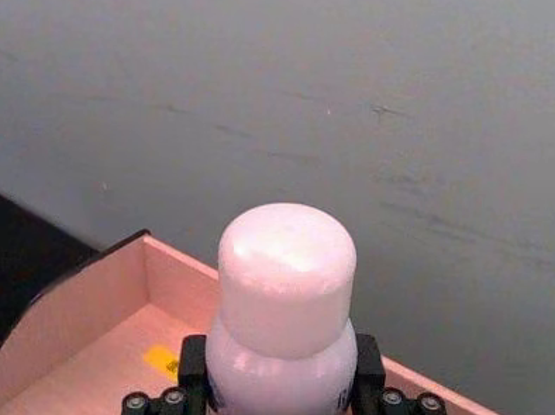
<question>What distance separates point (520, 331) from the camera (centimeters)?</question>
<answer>Estimated at 32.7 centimeters.</answer>
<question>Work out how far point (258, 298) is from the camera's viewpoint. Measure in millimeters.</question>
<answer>The depth is 127 millimeters.</answer>
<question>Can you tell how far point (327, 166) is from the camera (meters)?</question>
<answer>Roughly 0.358 meters.</answer>
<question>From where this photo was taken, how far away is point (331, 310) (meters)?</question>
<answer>About 0.131 meters from the camera.</answer>
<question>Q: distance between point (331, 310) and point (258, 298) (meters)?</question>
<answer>It comes to 0.018 meters.</answer>
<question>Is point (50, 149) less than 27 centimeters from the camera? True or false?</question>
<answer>false</answer>
